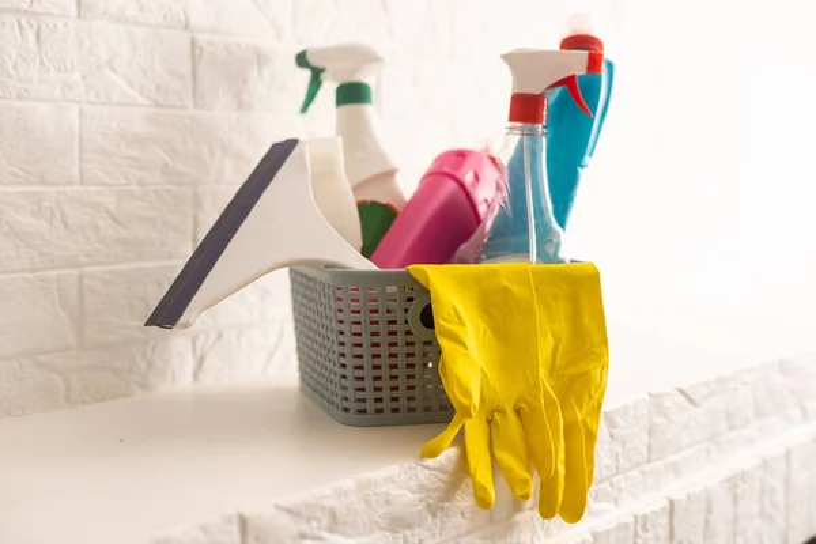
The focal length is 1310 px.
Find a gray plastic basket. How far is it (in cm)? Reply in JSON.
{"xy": [367, 347], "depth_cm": 107.9}
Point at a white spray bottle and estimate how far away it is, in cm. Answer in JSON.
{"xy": [357, 132], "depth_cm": 121.8}
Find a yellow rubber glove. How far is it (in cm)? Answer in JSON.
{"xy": [574, 376], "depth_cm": 107.8}
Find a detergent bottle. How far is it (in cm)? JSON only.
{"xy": [528, 174], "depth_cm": 109.8}
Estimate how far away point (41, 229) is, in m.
1.156
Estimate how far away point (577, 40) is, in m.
1.181
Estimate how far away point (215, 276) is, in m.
1.043
